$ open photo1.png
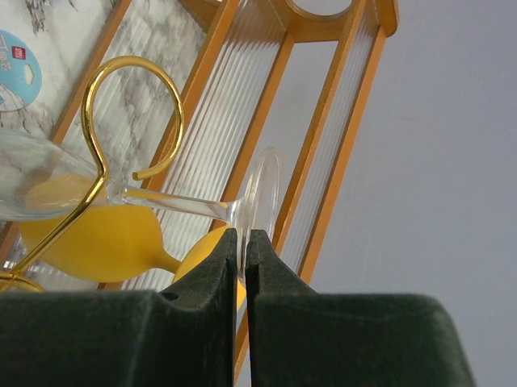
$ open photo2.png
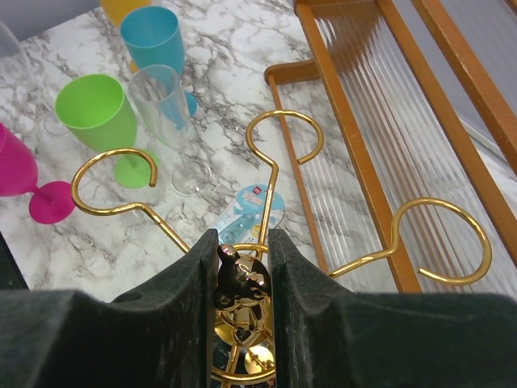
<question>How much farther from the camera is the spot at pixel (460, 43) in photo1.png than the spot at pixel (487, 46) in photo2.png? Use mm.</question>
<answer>179 millimeters</answer>
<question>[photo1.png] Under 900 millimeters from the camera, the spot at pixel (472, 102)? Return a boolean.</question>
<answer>true</answer>
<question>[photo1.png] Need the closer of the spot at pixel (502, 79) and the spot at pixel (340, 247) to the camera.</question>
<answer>the spot at pixel (502, 79)</answer>
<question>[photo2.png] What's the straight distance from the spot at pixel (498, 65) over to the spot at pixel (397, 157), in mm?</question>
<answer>295 millimeters</answer>
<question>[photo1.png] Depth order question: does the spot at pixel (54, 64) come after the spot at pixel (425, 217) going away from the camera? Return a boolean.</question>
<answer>false</answer>
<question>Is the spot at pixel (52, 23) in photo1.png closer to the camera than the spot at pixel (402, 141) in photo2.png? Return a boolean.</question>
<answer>true</answer>
